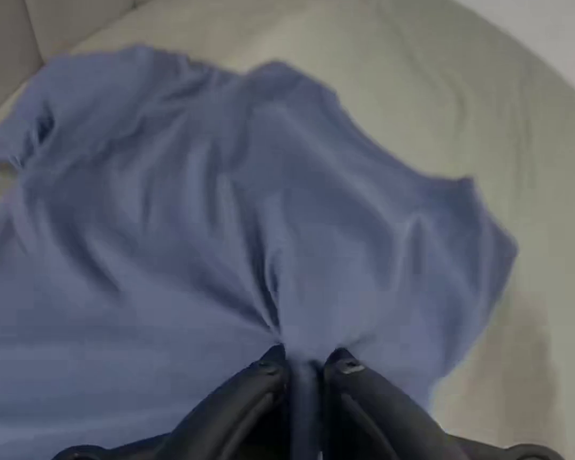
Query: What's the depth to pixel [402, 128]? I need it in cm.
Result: 27.5 centimeters.
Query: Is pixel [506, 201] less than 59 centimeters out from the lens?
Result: Yes.
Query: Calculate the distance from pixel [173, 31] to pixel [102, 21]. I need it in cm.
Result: 12.2 centimeters.
